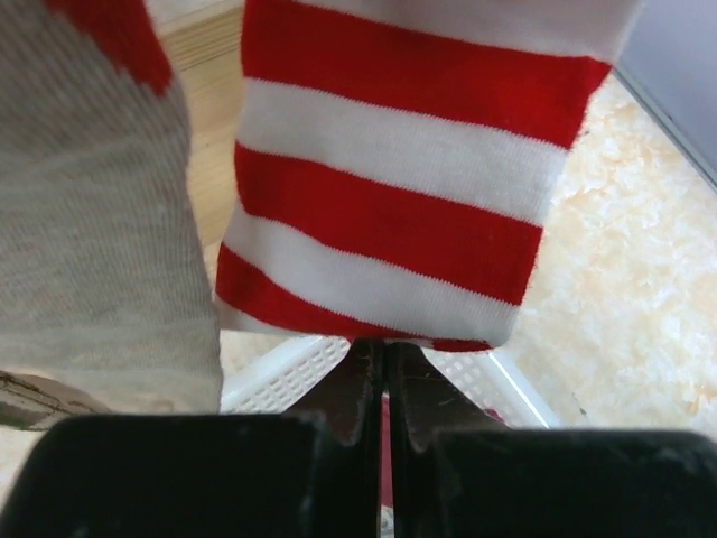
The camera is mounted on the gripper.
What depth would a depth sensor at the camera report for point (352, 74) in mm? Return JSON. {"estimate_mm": 95}
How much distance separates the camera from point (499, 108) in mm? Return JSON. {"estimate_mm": 92}
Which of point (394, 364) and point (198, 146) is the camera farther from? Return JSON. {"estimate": "point (198, 146)"}
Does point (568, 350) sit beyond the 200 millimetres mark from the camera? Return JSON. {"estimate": true}
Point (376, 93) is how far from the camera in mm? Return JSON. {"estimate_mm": 95}
